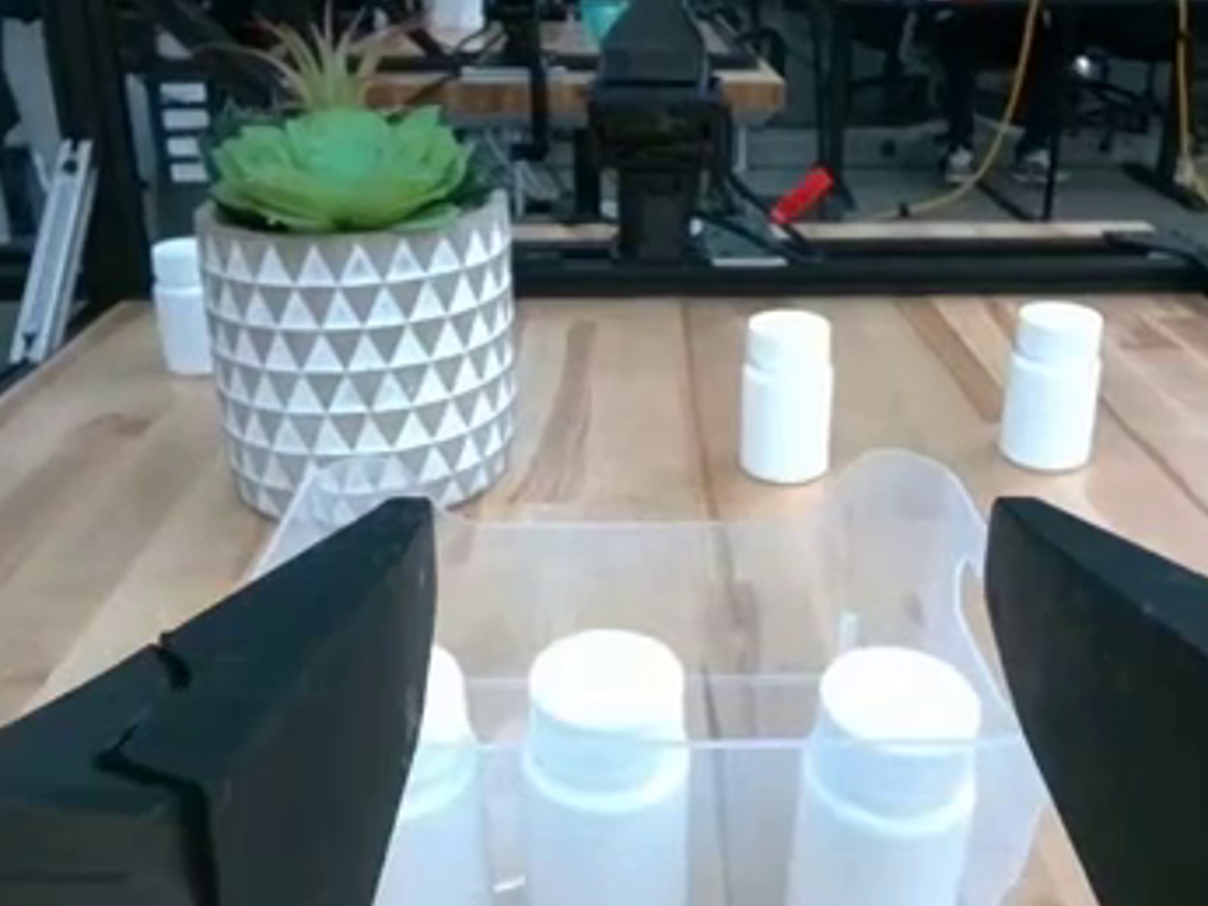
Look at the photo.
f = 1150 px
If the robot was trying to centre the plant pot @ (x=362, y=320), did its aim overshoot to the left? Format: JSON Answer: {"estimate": "no"}
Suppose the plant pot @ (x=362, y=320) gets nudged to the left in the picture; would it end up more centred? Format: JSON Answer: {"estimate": "no"}
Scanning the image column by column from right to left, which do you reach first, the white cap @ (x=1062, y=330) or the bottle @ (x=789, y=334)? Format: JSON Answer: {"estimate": "the white cap"}
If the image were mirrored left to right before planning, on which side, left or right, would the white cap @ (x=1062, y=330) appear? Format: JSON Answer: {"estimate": "left"}
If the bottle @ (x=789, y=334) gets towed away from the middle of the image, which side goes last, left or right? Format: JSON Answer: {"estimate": "left"}
